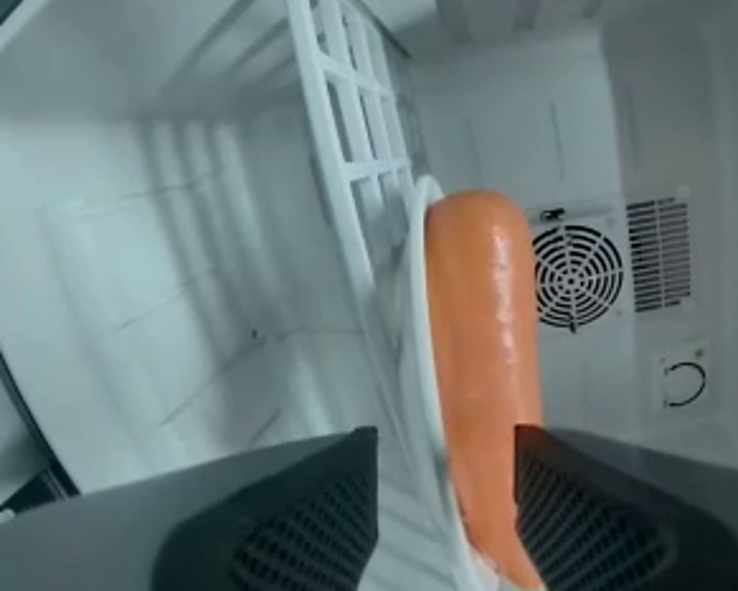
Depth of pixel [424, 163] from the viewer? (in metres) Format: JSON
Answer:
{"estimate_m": 0.237}
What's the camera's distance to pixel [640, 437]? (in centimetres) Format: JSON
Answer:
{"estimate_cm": 28.5}
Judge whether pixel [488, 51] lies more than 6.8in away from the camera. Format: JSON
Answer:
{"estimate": true}
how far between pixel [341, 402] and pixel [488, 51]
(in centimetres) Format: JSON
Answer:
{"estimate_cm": 32.1}
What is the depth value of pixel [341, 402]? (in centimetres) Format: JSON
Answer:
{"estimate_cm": 36.7}
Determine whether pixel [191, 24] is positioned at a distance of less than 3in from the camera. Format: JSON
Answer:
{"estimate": false}
